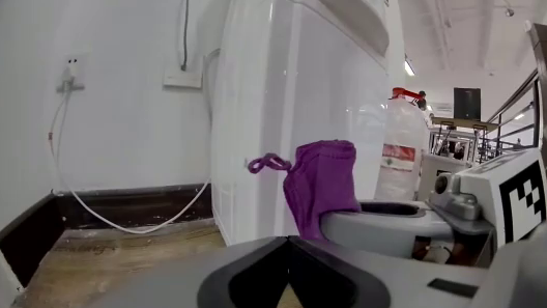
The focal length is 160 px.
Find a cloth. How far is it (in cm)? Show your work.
Pixel: (319, 185)
Edges: (287, 200), (354, 147)
Size in pixels = √((354 - 287)² + (200 - 147)²) = 85 px
Physical size ≈ 6.8 cm
Depth = focal length × physical size / size in pixels = 160 × 6.8 / 85 = 12.8 cm
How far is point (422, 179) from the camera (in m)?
0.658
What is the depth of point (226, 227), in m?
0.270
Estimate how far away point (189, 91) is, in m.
0.321
